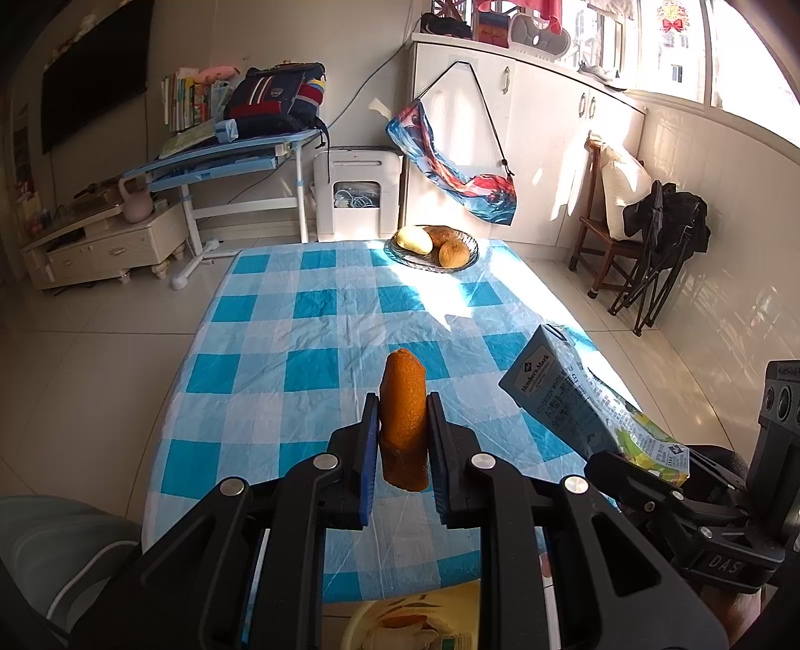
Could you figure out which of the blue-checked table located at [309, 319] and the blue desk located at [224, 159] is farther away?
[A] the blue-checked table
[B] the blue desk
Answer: [B]
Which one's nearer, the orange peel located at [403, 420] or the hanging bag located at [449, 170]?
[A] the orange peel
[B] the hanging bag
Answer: [A]
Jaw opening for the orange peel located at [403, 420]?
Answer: 0.016 meters.
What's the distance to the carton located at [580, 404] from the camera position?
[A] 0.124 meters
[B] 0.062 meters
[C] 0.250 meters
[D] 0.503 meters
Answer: [A]
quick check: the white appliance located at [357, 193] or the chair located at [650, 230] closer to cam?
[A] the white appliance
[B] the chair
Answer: [B]
